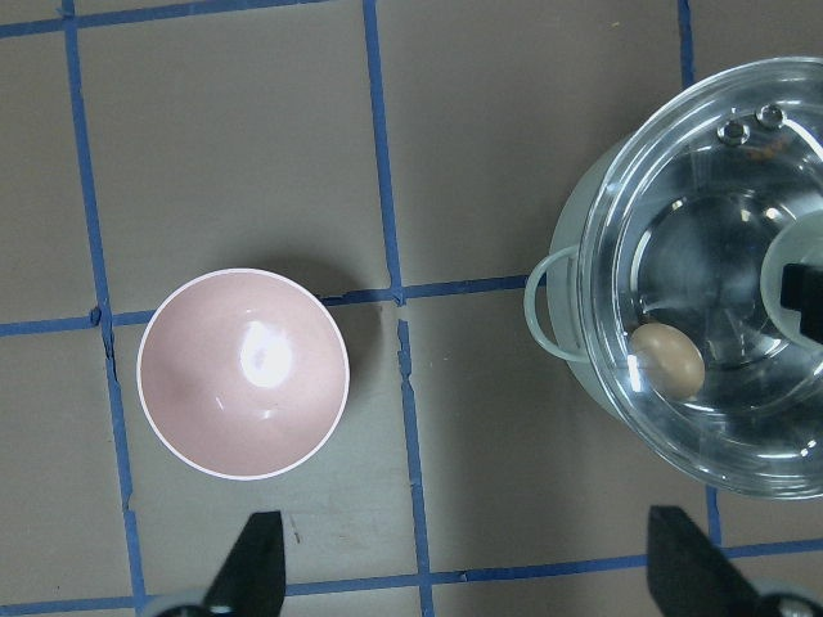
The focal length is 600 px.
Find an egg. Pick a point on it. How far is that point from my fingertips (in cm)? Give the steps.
Where the fingertips would meet: at (461, 524), depth ≈ 16.0 cm
Egg: at (670, 360), depth ≈ 39.3 cm
Forward = object depth - fingertip depth = 39.3 - 16.0 = 23.3 cm
Right of the fingertips ≈ 15.6 cm
Down from the fingertips ≈ -2.5 cm
Straight-line distance = √(forward² + right² + down²) = √(23.3² + 15.6² + (-2.5)²) = 28.2 cm
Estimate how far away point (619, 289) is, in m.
0.354
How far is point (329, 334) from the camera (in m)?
0.438
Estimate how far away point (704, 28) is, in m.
0.462
